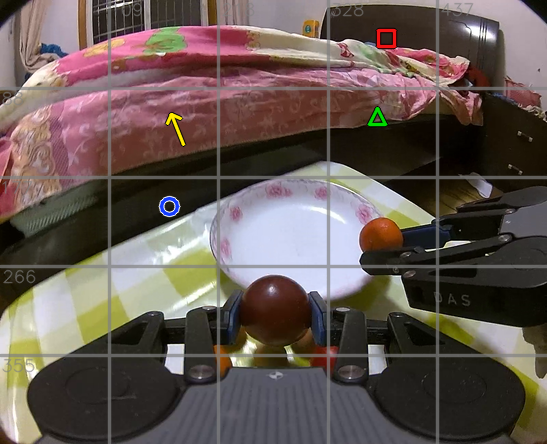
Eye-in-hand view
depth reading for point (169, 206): 12.0 inches
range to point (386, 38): 51.6 inches
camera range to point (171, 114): 10.2 inches
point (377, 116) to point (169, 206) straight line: 16.9 inches
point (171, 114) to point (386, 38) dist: 75.9 inches
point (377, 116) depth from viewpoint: 17.8 inches
